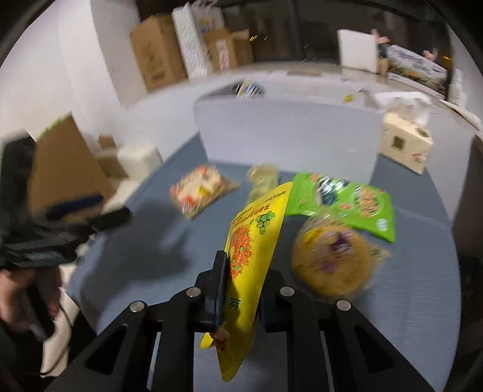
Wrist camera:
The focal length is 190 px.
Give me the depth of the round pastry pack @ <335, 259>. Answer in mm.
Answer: 149 mm
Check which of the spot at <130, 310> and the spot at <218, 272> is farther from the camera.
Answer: The spot at <218, 272>
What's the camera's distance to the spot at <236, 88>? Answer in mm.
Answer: 361 mm
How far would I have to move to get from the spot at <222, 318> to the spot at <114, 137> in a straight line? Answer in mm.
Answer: 1199 mm
